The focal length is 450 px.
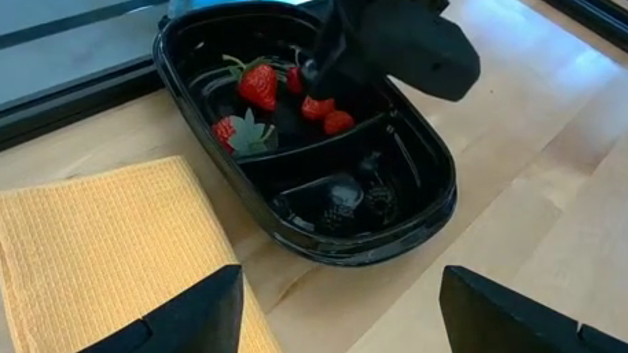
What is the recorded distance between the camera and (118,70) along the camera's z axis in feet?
1.059

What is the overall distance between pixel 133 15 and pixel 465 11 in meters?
1.625

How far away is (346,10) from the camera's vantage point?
236 millimetres

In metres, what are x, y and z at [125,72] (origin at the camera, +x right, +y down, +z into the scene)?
(-0.139, -0.077, 0.327)

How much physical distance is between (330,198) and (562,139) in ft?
0.934

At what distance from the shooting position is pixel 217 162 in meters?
0.266

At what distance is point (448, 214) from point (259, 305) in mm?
133

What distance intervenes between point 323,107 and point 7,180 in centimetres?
22.6

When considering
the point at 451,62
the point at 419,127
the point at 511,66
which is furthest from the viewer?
the point at 511,66

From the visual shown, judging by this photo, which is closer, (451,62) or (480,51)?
(451,62)

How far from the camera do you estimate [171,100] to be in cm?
34.3

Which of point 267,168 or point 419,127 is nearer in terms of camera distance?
point 267,168

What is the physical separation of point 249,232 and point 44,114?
0.158 meters

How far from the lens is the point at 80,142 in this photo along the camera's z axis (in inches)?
11.59

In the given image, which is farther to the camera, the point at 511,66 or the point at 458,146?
the point at 511,66

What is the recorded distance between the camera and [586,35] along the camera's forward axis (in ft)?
2.072

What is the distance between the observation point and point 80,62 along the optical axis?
5.176 ft

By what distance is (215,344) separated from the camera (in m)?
0.083

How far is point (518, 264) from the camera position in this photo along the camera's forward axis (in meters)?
0.330

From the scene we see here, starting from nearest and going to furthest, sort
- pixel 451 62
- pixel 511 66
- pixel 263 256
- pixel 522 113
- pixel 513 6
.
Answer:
1. pixel 451 62
2. pixel 263 256
3. pixel 522 113
4. pixel 511 66
5. pixel 513 6

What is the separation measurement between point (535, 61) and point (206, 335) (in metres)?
0.569

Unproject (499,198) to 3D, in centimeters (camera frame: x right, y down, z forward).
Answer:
(15.3, 1.9, 37.2)

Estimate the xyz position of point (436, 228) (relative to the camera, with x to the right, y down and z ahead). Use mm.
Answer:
(75, 33, 276)
